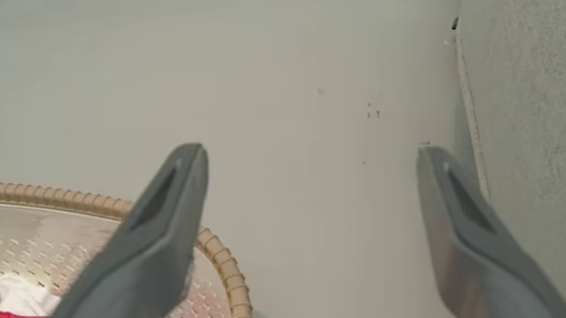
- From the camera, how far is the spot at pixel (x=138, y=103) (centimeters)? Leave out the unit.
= 54.9
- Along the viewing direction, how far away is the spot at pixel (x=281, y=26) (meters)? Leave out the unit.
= 0.585
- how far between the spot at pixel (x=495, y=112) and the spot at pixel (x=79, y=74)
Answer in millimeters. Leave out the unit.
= 467
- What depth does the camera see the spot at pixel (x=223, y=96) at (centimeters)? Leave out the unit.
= 53.9
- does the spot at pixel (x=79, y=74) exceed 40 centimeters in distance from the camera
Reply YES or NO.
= YES
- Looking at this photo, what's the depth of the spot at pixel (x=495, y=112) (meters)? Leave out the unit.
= 0.270
